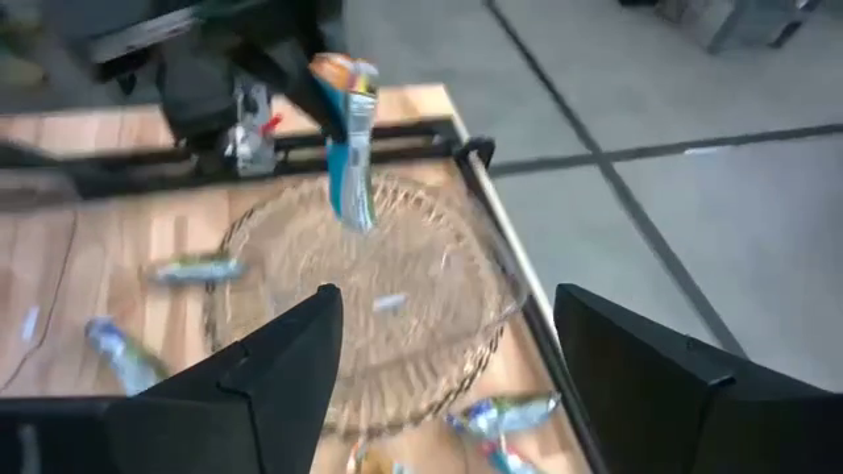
1. Determine whether the bar @ (345, 150) is positioned to the right of the gripper in the frame.
nope
2. How far ahead, along the approach direction, is the bar @ (345, 150) from the gripper fingers (centimeters)?
about 13.6 centimetres
